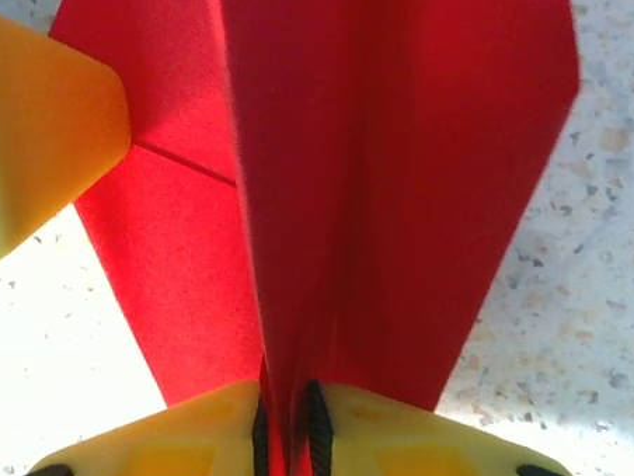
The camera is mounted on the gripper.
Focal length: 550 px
How far off is the spot at pixel (495,136) from whoever took this picture? About 89 mm
How far away from the viewer does the spot at pixel (596,431) sit? About 105 mm
Please report the distance between the lens and the spot at pixel (76,150). About 84 mm
I'd like to know the distance between the spot at pixel (103,247) and the spot at pixel (76,150). About 36 mm
Which is at less depth: the spot at pixel (570,63) or the spot at pixel (103,247)? The spot at pixel (570,63)
